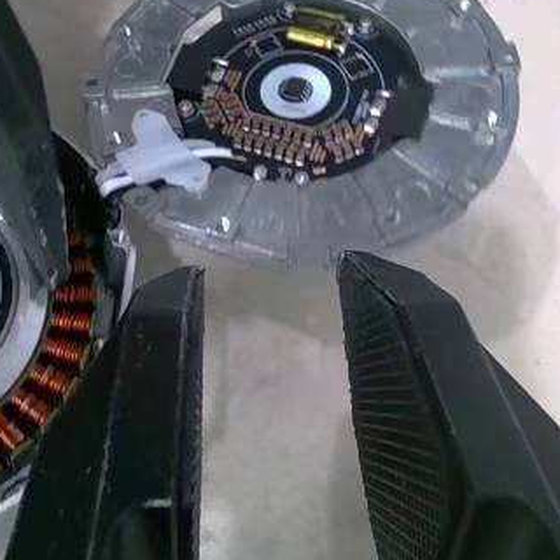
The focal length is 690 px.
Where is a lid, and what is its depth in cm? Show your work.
Pixel: (312, 98)
Opposite edges: (102, 64), (511, 136)
Apparent size = sqrt((511 - 102)^2 + (136 - 64)^2) = 415 px
Physical size ≈ 8.8 cm
Distance from the camera = focal length * physical size / apparent size = 690 * 8.8 / 415 = 14.6 cm
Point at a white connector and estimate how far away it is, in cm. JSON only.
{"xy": [154, 156], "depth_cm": 14.0}
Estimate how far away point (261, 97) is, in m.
0.151
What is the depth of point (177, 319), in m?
0.076
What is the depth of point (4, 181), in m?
0.133
